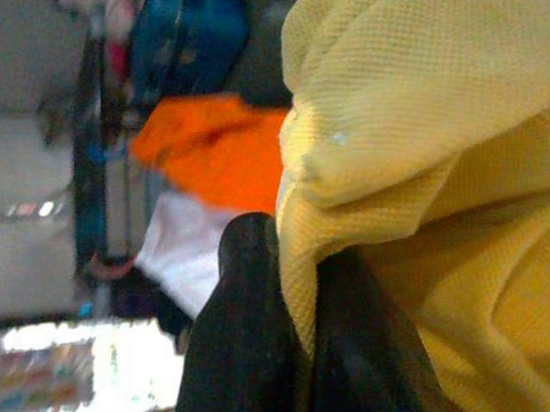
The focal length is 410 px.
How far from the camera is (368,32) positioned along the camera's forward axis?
0.218 feet

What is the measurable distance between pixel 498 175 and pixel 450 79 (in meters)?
0.030

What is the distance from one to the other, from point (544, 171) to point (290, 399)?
68mm

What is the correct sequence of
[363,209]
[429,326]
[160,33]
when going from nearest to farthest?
[363,209] → [429,326] → [160,33]

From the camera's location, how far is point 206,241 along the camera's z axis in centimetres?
69.3

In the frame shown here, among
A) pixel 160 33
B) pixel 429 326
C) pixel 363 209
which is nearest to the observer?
pixel 363 209

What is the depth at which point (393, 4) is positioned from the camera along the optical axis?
0.218ft

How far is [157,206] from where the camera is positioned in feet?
2.518

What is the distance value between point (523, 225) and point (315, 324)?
5.1 centimetres

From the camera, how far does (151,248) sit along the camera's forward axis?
0.678m

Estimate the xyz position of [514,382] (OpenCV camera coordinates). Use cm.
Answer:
(4.5, 3.3, 7.6)

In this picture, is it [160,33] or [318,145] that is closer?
[318,145]

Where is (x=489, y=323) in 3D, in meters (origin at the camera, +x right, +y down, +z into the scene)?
(0.041, 0.022, 0.077)

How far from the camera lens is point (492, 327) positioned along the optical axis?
0.077 metres

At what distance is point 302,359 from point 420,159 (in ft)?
0.114

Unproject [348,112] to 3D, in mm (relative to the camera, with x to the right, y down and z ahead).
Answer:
(11, -15, 64)

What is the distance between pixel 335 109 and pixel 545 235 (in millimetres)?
53

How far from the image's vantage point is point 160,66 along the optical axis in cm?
110.2

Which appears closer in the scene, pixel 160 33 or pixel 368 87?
pixel 368 87

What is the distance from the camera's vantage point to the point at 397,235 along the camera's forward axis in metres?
0.063

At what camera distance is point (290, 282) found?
61 millimetres

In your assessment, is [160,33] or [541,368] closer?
[541,368]
